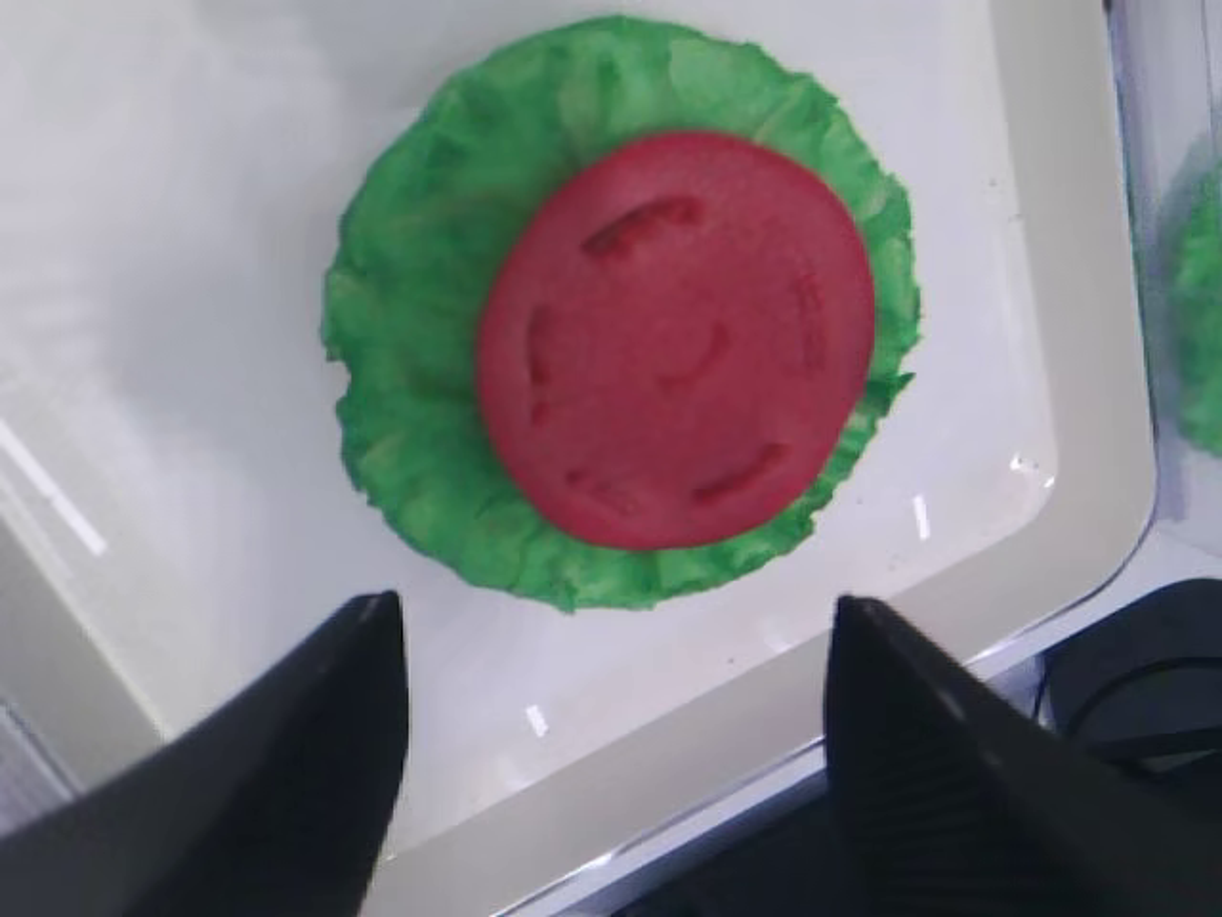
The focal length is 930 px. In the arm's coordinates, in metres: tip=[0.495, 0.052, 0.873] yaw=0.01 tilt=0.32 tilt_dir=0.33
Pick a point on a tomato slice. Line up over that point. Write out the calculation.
Tomato slice: at (676, 325)
Spot straight below the gripper: (516, 476)
Gap right in the image ≈ 0.030 m
Gap up in the image ≈ 0.028 m
Image right, in the arm's axes = (cos(yaw), sin(yaw)) = (cos(0.01), sin(0.01)) = (1.000, 0.010)
Image up, in the arm's axes = (-sin(yaw), cos(yaw)) = (-0.010, 1.000)
Move = gap right × image right + gap up × image up = 0.030 × (1.000, 0.010) + 0.028 × (-0.010, 1.000) = (0.030, 0.028) m
Goal = tip + move = (0.495, 0.052) + (0.030, 0.028) = (0.525, 0.080) m
Length of the move = √(0.030² + 0.028²) = 0.041 m
Lined up to begin with (within 0.02 m)? 0.041 ≥ 0.02, so no
